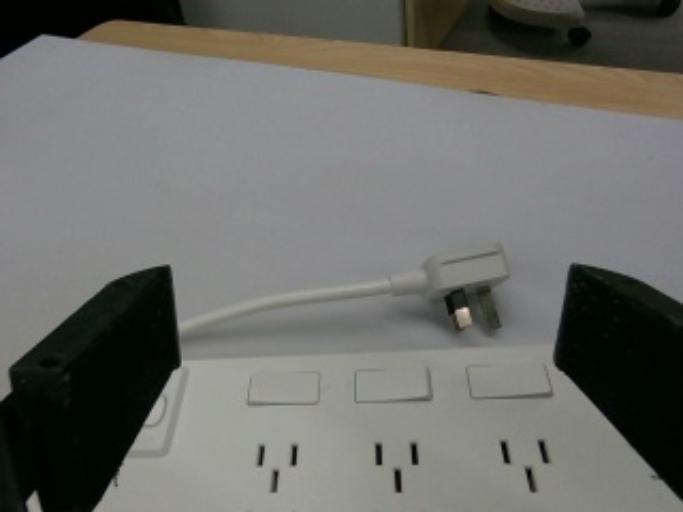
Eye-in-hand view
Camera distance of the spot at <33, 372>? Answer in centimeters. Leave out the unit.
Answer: 6.0
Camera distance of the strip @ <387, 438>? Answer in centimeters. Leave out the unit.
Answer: 17.0
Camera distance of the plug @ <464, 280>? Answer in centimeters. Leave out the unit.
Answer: 20.5
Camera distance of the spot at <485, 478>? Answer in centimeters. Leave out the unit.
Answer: 15.8
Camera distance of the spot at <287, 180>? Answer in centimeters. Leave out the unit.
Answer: 31.5
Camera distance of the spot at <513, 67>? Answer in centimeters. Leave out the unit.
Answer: 40.0
